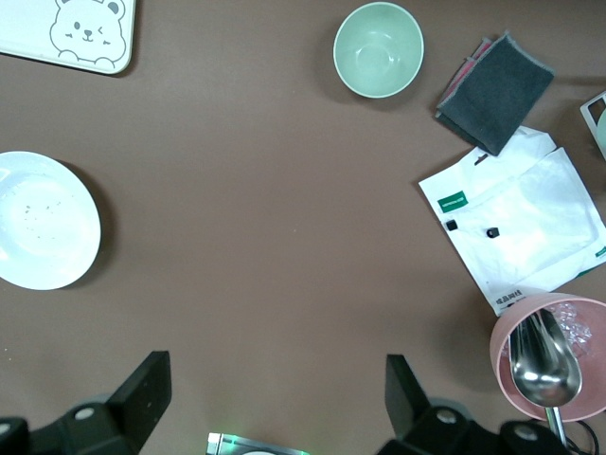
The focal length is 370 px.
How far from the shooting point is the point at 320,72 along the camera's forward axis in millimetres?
545

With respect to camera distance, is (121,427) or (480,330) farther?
(480,330)

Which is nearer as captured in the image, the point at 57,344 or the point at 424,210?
the point at 424,210

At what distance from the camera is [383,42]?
0.524m

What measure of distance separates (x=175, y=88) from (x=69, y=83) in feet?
0.545

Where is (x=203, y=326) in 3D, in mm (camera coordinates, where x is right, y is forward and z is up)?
(-177, 633, -168)

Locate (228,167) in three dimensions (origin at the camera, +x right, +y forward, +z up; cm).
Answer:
(-12.1, 57.7, 9.7)

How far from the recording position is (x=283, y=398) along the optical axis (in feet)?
2.148

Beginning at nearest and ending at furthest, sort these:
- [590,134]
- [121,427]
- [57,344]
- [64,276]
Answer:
[121,427] < [590,134] < [64,276] < [57,344]

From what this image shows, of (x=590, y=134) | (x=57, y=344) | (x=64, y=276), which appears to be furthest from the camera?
(x=57, y=344)

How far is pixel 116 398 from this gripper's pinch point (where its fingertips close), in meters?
0.070

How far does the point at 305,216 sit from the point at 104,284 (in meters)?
0.365

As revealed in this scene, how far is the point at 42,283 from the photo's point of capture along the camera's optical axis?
23.41 inches

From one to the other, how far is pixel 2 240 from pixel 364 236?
59.4cm

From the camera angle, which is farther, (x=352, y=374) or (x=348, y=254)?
(x=352, y=374)

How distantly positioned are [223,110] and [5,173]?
0.358 meters

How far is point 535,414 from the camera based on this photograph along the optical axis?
1.826 feet

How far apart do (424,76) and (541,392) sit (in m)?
0.508

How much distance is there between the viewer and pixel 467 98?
531 millimetres

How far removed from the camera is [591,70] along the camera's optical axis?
53.1 centimetres

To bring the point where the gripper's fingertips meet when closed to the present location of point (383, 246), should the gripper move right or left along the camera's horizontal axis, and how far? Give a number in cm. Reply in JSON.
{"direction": "right", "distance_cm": 13.6}

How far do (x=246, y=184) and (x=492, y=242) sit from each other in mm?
403

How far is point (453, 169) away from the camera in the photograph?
56.0 cm

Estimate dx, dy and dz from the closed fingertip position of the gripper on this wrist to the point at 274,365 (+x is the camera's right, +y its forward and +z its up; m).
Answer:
(-0.044, 0.479, -0.180)

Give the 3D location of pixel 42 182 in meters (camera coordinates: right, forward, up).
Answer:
(-0.423, 0.583, 0.075)

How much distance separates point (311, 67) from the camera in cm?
54.4

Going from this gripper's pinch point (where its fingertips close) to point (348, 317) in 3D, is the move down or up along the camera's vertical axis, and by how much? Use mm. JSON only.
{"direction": "down", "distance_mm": 89}
